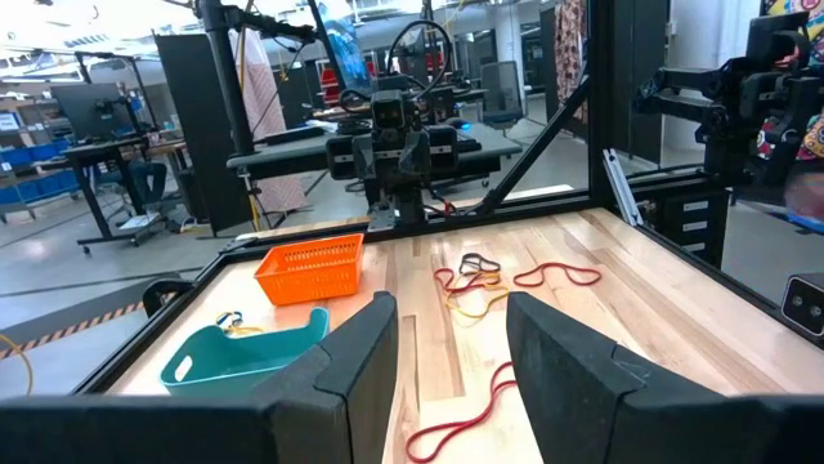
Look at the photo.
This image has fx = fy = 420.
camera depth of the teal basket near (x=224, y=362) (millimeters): 463
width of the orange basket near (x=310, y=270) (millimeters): 147
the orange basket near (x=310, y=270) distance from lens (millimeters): 575
